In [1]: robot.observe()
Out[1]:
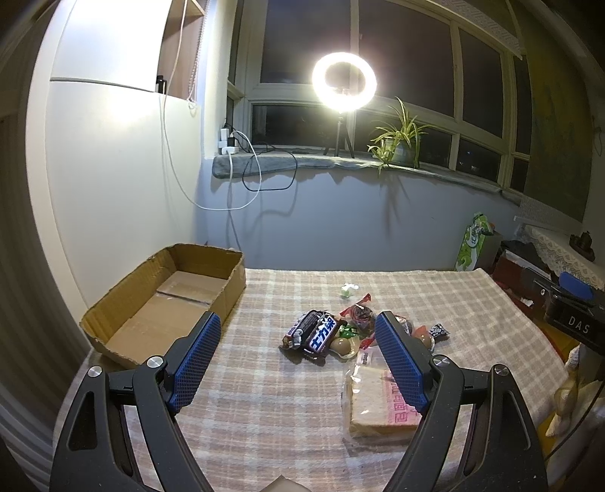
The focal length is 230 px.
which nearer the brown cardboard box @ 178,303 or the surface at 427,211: the brown cardboard box @ 178,303
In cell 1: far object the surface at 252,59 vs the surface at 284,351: the surface at 252,59
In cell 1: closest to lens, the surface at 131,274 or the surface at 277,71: the surface at 131,274
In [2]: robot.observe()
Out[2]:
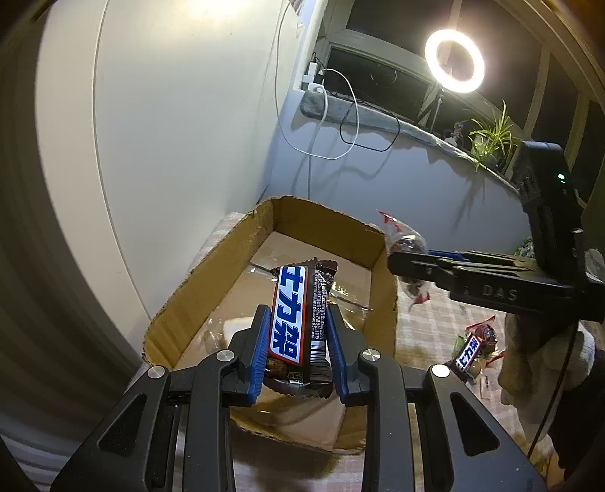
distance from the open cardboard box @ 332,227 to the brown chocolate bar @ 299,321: 213mm
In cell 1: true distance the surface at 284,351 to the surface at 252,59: 1620mm
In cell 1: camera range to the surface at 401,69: 1165mm
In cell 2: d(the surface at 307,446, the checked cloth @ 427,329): 234mm
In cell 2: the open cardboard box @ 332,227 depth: 309mm
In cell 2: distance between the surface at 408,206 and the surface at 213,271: 717mm
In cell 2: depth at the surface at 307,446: 98mm
